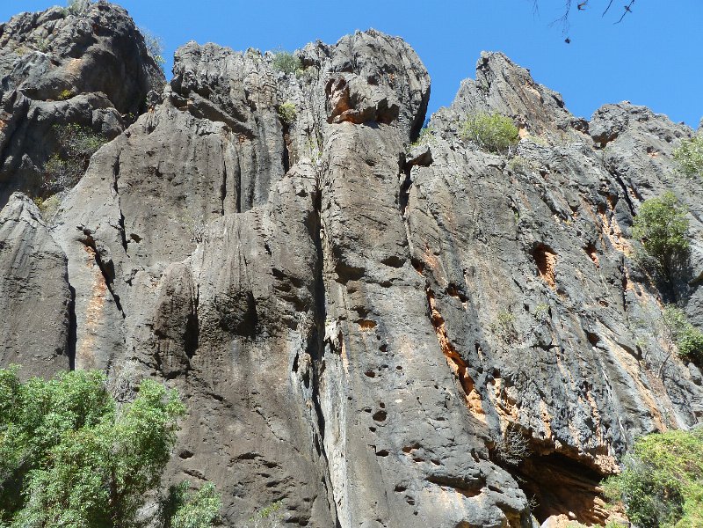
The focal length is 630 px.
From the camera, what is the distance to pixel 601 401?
17.6m

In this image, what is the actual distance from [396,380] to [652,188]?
1874 cm

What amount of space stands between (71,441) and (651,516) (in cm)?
1341

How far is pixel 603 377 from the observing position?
59.9 feet

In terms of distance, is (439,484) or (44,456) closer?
(44,456)

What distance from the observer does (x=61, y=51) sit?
2738cm

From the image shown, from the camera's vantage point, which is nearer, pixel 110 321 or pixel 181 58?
pixel 110 321

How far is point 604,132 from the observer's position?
3312 centimetres

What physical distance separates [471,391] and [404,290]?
10.1 ft

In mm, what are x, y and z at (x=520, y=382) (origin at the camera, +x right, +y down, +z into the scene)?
(4507, 3149, 16766)

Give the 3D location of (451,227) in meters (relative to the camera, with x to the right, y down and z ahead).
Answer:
(3.07, -1.12, 19.38)

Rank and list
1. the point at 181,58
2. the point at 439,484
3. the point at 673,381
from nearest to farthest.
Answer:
the point at 439,484 → the point at 673,381 → the point at 181,58

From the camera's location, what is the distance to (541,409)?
1656cm

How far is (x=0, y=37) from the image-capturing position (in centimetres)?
2970

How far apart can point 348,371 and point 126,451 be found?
6.51m

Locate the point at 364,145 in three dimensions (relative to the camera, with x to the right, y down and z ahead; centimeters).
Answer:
(40, -368, 1961)

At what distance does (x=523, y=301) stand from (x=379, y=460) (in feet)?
23.0

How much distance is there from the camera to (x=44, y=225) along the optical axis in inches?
631

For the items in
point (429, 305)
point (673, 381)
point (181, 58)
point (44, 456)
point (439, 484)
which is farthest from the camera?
point (181, 58)

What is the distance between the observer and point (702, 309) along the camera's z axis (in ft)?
76.2

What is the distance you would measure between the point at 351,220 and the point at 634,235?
1382 cm

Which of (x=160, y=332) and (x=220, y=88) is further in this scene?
(x=220, y=88)

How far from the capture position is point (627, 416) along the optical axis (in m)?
18.1
